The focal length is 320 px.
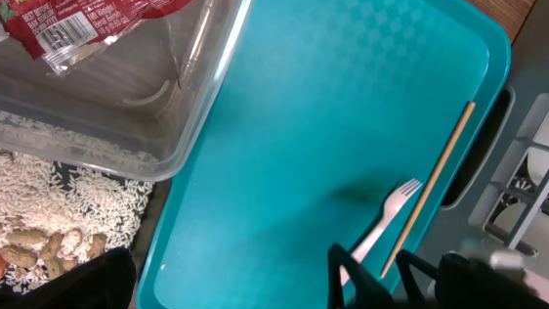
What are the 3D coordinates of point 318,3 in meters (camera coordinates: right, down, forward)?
(0.039, -0.133, 0.277)

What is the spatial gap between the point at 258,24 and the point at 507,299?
0.256 m

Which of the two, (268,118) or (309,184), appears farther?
(309,184)

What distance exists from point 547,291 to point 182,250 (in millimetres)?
452

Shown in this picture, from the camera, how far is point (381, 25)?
298 millimetres

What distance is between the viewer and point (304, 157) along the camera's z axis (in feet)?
1.054

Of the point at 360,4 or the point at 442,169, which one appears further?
the point at 442,169

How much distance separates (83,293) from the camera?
7.4cm

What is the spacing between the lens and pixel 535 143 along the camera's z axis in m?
0.304

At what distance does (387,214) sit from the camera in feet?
1.201

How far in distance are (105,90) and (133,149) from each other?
0.079 m

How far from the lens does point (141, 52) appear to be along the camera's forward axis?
25.1 centimetres

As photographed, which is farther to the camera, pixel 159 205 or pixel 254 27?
pixel 159 205

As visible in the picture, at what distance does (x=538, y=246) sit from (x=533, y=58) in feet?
0.679

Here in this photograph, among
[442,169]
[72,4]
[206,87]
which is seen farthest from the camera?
[442,169]

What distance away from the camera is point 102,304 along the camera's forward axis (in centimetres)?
8.3

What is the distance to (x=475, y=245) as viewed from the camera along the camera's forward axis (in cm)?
33.5

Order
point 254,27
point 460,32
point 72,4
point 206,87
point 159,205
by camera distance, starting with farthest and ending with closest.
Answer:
1. point 460,32
2. point 159,205
3. point 254,27
4. point 72,4
5. point 206,87

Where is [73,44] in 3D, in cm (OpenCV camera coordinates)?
(-13.2, -7.3, 21.2)

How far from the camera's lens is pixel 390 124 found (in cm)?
33.6

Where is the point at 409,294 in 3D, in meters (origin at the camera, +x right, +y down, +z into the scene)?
(0.138, 0.143, 0.317)

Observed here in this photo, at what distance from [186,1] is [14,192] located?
198mm

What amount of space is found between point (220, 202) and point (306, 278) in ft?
0.481
